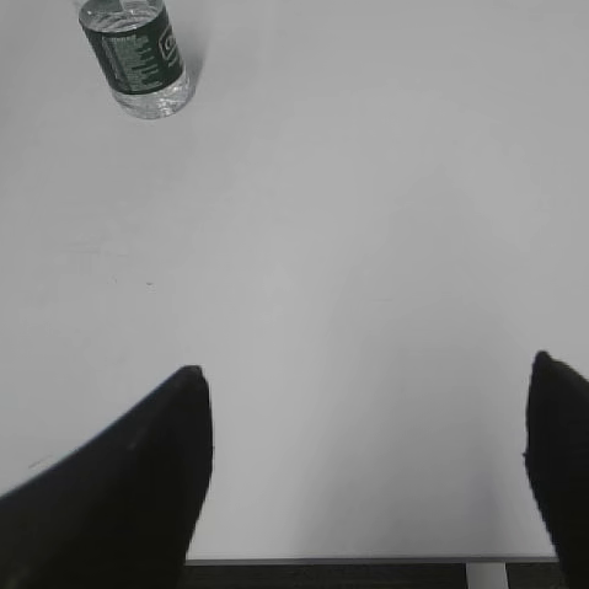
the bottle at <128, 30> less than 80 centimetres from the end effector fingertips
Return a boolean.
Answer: true
